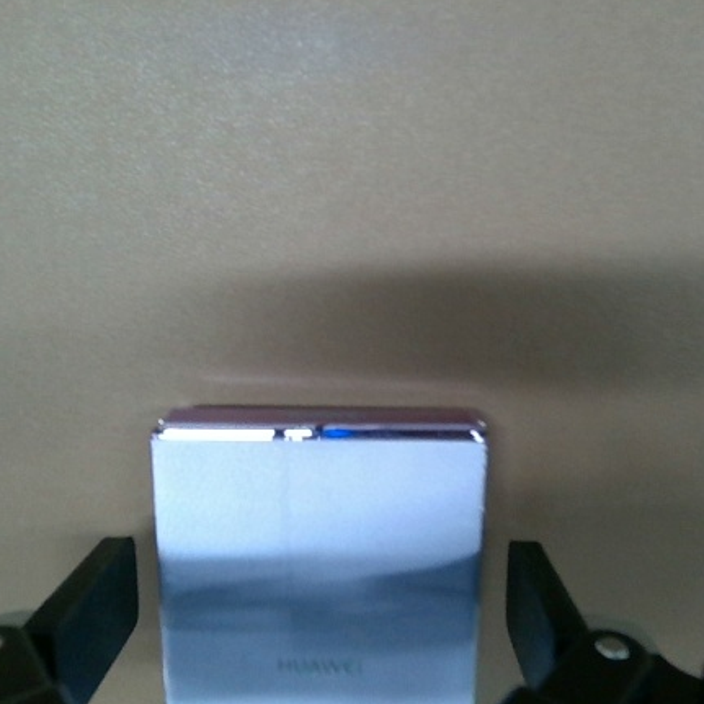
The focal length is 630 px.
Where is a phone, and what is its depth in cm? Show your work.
Position in the image: (320, 528)
Edge pixels: (159, 561), (479, 561)
Size in pixels = 479 − 159 = 320 px
True size ≈ 7.0 cm
Distance from the camera = focal length × true size ÷ size in pixels = 630 × 7.0 ÷ 320 = 13.8 cm
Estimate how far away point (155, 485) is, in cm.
13.6
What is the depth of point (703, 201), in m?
0.14
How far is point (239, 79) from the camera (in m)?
0.14
